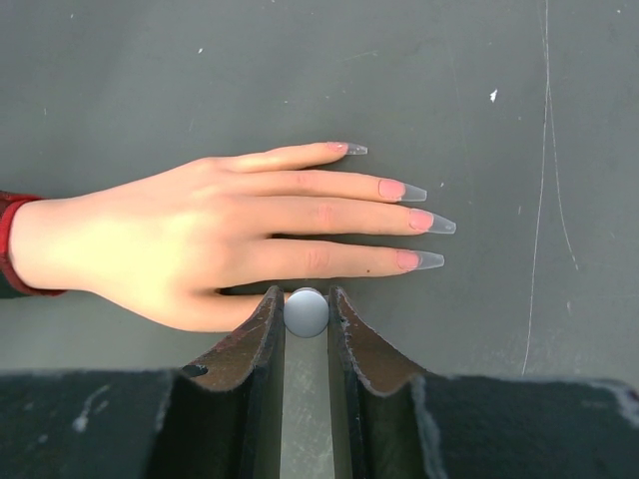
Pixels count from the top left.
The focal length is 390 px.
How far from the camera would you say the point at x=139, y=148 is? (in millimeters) 231 millimeters
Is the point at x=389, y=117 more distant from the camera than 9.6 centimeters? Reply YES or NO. YES
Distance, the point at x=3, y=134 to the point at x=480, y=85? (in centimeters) 29.6 centimeters
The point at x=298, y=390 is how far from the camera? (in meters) 0.189 meters
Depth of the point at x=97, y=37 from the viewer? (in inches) 10.0 inches
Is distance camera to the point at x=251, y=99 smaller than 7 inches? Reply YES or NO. NO
